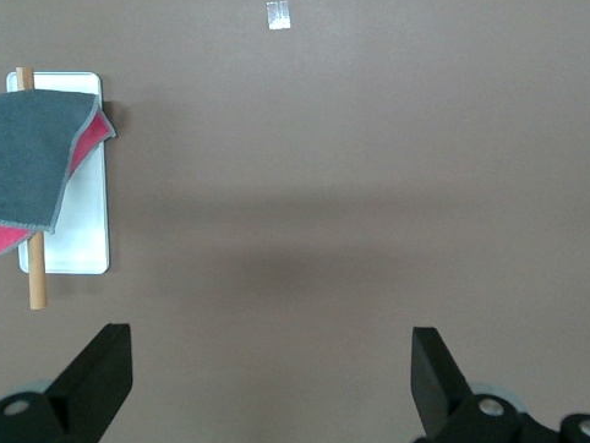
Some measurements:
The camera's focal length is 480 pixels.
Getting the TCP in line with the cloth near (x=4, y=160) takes 0.267 m left and 0.034 m up.
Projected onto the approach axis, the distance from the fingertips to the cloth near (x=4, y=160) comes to 0.275 m.
